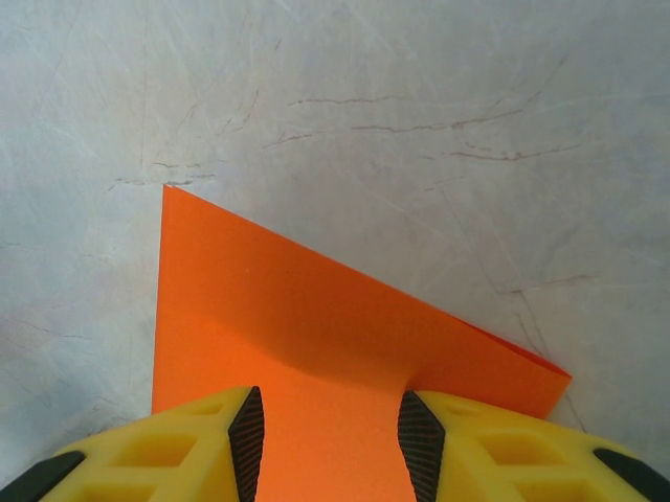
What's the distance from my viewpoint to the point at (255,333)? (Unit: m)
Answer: Seen from the camera, the point at (255,333) lies at a depth of 0.104 meters.
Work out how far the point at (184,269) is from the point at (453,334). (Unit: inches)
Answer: The point at (184,269) and the point at (453,334) are 2.8 inches apart.
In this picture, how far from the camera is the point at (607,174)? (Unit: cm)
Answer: The point at (607,174) appears at a camera distance of 6.1 centimeters.
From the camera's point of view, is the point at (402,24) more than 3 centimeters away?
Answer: yes
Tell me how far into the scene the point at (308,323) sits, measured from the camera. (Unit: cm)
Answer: The estimated depth of the point at (308,323) from the camera is 9.6 centimeters.
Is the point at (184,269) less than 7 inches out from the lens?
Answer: yes
